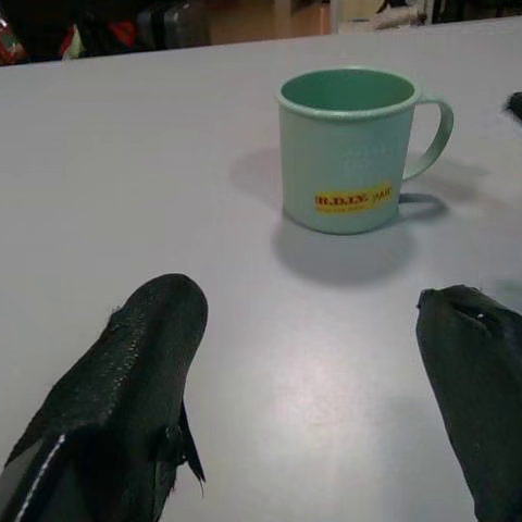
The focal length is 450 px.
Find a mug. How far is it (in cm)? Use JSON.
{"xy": [355, 146], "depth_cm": 24.3}
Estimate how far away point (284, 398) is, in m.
0.201
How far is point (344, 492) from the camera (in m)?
0.170
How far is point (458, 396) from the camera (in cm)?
8.4
